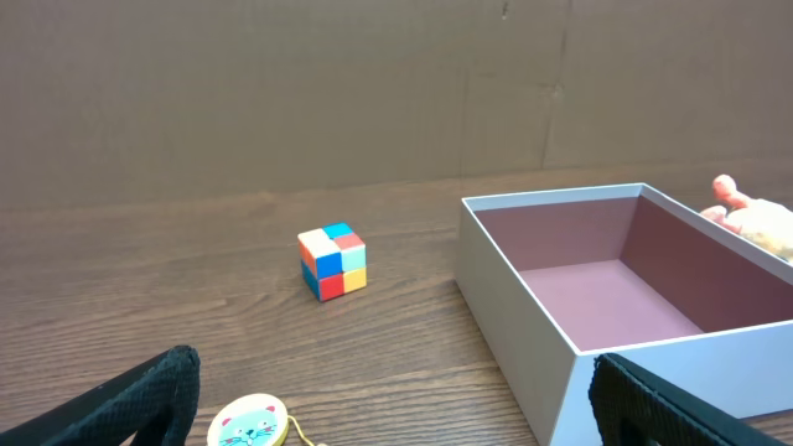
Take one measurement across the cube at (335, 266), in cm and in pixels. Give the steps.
Real size ≈ 6.7 cm
Opposite edges: (324, 227), (344, 294)
Apparent size = √((344 - 324)² + (294 - 227)²) = 70 px
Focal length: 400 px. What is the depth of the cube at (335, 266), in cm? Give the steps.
Distance from the camera = focal length × real size / apparent size = 400 × 6.7 / 70 = 38.3 cm
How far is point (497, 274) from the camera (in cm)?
29.7
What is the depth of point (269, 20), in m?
0.49
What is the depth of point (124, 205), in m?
0.56
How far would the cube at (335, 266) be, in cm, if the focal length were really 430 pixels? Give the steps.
Distance from the camera = focal length × real size / apparent size = 430 × 6.7 / 70 = 41.2 cm
